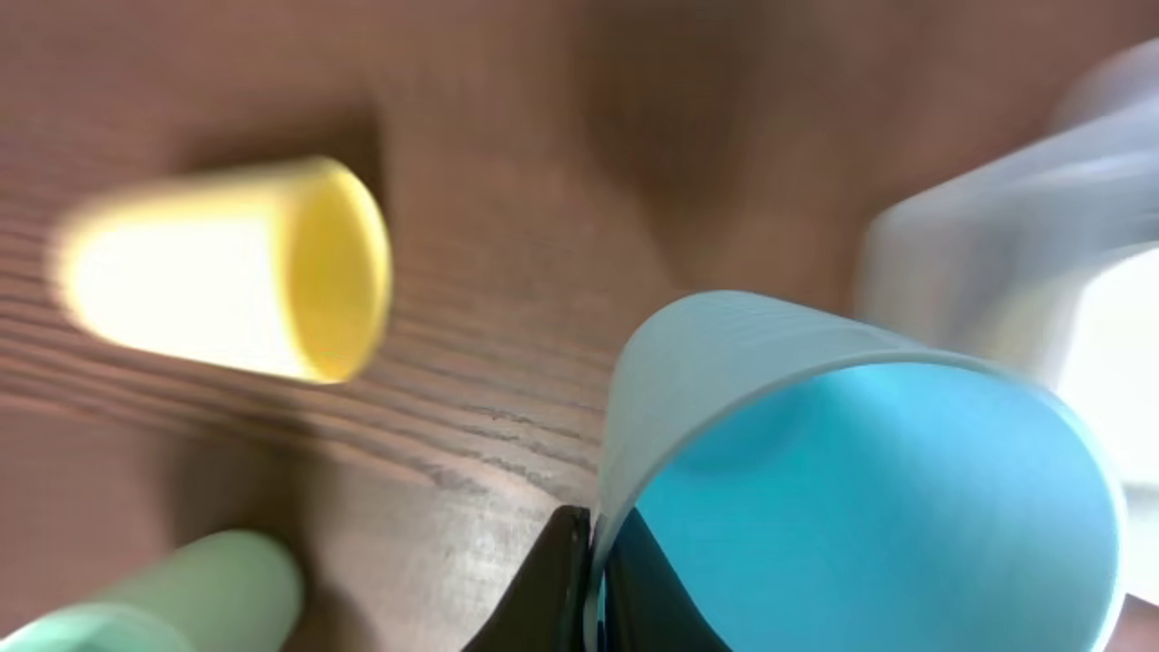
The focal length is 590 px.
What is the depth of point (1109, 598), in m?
0.098
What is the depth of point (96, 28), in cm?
24.5
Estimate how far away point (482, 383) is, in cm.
25.6
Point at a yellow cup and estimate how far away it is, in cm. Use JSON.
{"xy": [259, 314], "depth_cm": 18.4}
